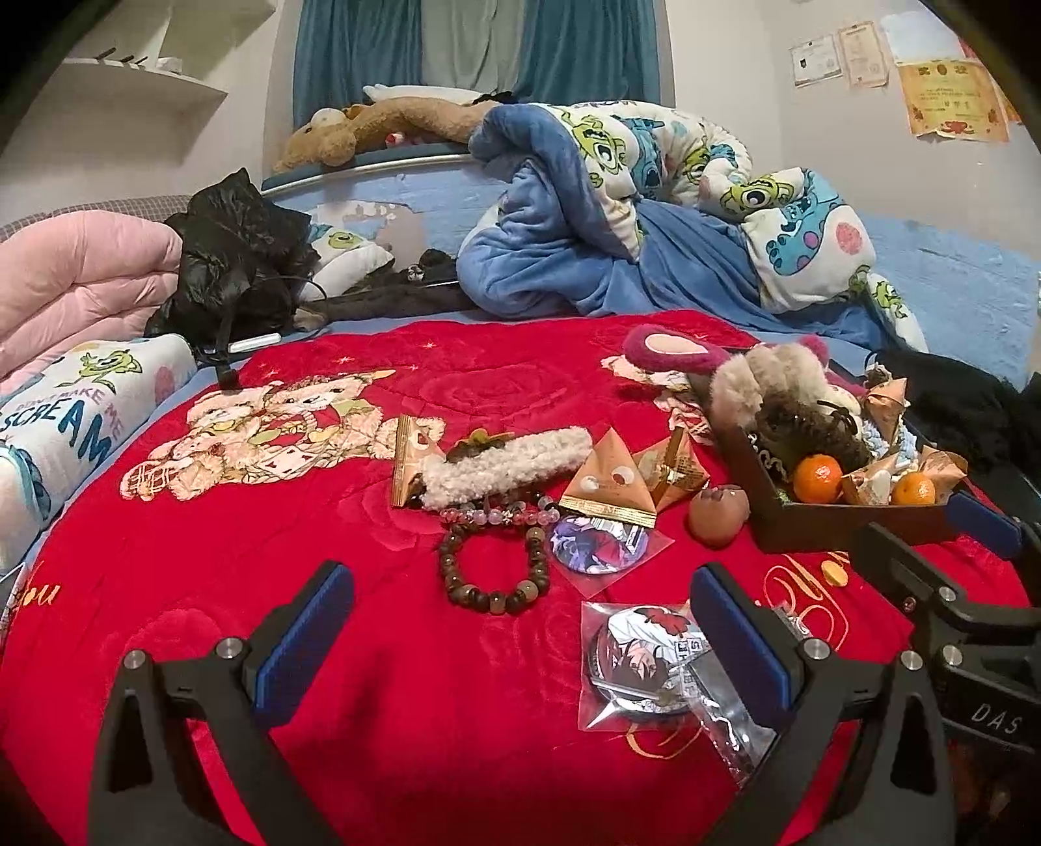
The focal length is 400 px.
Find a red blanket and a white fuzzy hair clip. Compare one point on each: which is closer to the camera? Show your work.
Red blanket: pixel (417, 677), depth ~ 14.2 cm
White fuzzy hair clip: pixel (506, 466), depth ~ 24.3 cm
Compare the depths: 14.2 < 24.3
Closer: red blanket
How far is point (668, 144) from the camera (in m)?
0.813
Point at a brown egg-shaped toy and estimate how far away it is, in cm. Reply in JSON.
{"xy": [717, 515], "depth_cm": 20.2}
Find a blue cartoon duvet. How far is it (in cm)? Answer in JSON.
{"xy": [651, 215], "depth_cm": 81.1}
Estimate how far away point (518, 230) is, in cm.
76.9
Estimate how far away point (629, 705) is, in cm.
12.7
